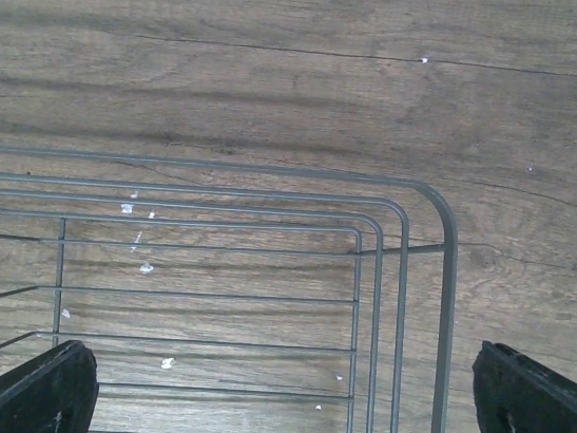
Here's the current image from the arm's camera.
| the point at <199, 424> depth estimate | 27.8 cm |
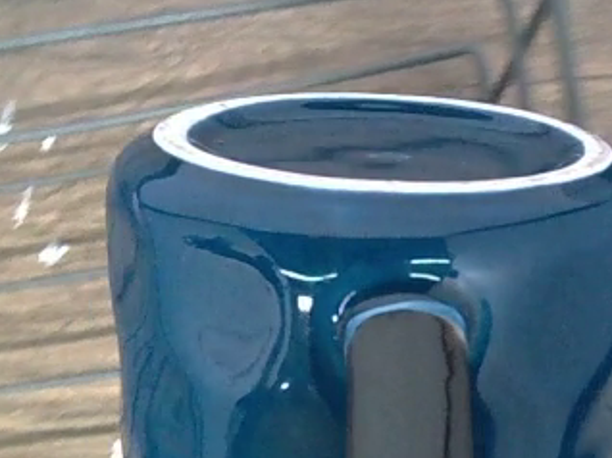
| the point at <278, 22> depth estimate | 25.2 cm |
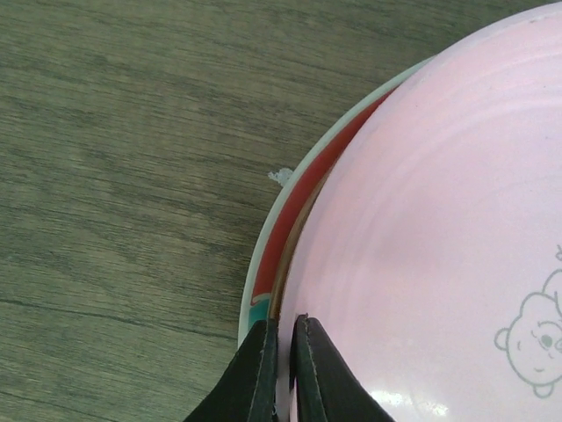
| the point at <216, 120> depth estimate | 13.4 cm |
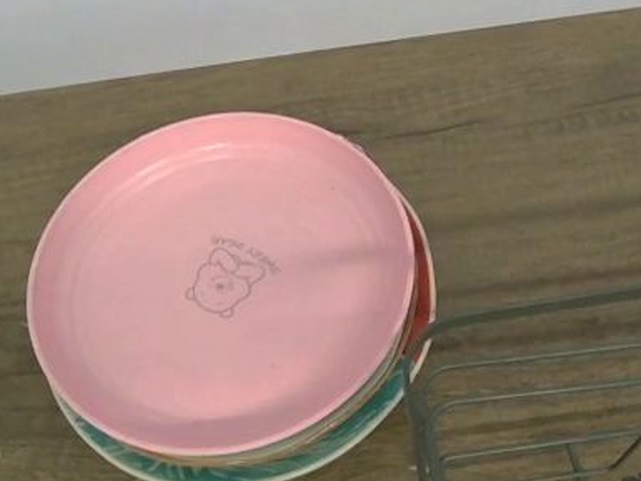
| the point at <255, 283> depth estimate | 34.8 cm |
